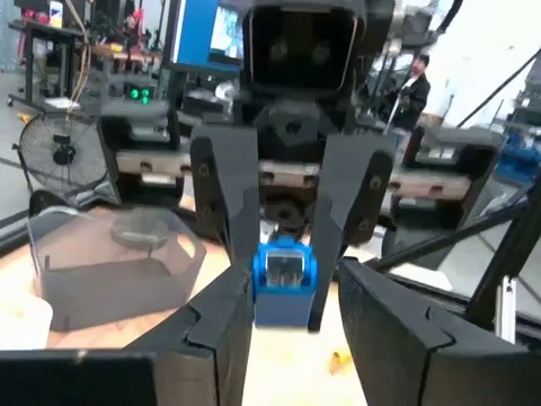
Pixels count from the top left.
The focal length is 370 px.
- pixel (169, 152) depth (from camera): 18.2 cm
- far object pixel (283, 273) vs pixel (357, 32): Pixel (357, 32)
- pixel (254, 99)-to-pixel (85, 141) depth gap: 211.9 cm
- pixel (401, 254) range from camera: 63.1 cm
